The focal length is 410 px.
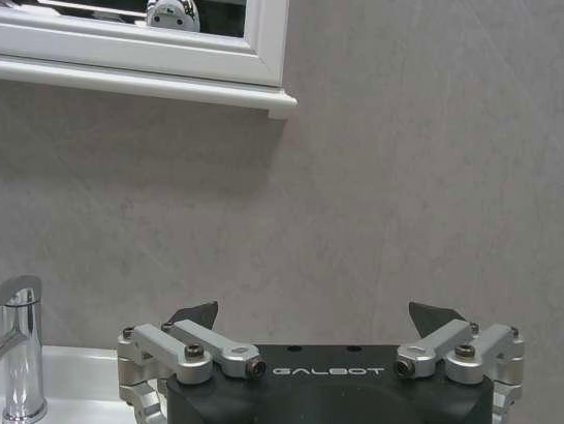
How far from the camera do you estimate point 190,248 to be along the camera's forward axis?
59.9cm

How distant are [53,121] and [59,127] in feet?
0.037

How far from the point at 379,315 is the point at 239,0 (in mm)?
492

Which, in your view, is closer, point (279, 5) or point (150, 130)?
point (279, 5)

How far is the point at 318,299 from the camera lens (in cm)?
62.6

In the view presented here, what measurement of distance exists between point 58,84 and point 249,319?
404mm

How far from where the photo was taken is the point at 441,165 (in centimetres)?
60.7

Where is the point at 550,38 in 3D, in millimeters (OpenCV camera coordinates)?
(396, -256, 580)

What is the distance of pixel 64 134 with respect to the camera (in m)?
0.568

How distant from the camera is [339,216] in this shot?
2.001 feet

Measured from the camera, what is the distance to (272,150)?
0.589 meters

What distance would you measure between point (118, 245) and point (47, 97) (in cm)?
22.5

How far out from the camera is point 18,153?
1.864 feet

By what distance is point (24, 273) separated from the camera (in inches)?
23.16

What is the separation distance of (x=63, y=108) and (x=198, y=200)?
222mm

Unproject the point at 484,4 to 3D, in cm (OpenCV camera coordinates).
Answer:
(29.2, -29.8, 56.8)

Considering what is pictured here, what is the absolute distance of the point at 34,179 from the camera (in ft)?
1.881

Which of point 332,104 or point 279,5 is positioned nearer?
point 279,5

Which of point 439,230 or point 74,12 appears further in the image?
point 439,230

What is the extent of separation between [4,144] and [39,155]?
48mm

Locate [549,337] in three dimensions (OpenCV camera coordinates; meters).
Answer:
(0.447, 0.210, 0.652)
